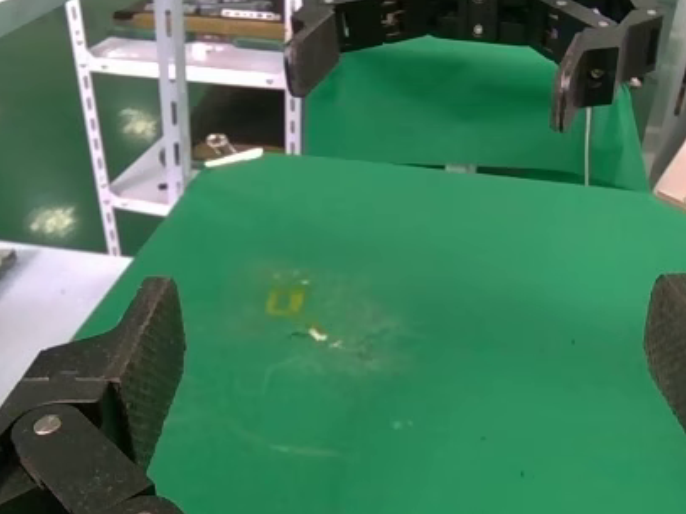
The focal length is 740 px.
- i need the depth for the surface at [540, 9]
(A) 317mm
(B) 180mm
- (A)
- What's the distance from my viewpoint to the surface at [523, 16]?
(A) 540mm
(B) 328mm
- (B)
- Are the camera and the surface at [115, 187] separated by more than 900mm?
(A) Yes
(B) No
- (A)
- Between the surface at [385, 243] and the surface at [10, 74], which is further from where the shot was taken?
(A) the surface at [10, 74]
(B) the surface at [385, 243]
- (A)
